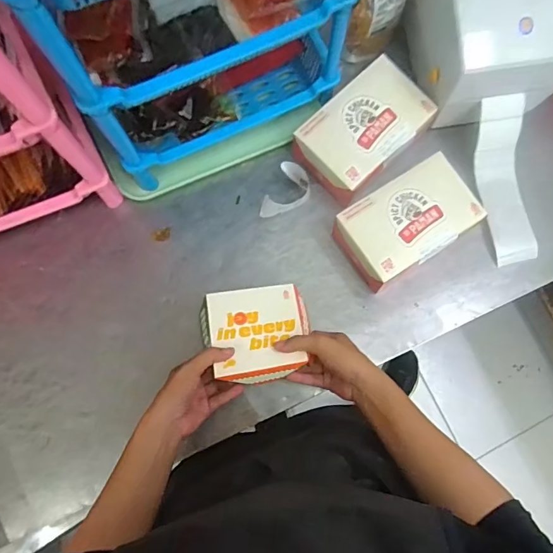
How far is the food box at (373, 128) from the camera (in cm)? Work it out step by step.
Opposite edges: (312, 176), (411, 79)
Physical size ≈ 19.3 cm
Size in the image = √((411 - 312)² + (176 - 79)²) = 139 px
Focal length ≈ 450 px
Depth = focal length × physical size / size in the image = 450 × 19.3 / 139 = 62.5 cm
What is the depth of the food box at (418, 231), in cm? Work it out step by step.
Opposite edges: (347, 259), (465, 184)
Physical size ≈ 19.1 cm
Size in the image = √((465 - 347)² + (259 - 184)²) = 140 px
Depth = focal length × physical size / size in the image = 450 × 19.1 / 140 = 61.4 cm
